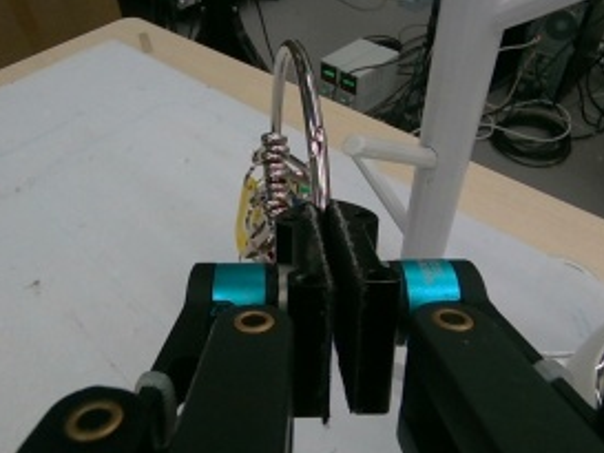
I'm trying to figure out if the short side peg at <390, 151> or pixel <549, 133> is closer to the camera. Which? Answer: The short side peg at <390, 151>, I think.
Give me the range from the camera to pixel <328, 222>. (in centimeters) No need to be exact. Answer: It's roughly 11 cm from the lens.
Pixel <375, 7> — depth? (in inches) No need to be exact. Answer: 90 in or so.
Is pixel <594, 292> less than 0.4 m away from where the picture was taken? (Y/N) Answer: Y.
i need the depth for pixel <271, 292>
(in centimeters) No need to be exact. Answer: Looks like 9 cm.
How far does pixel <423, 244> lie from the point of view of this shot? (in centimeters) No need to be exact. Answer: About 21 cm.
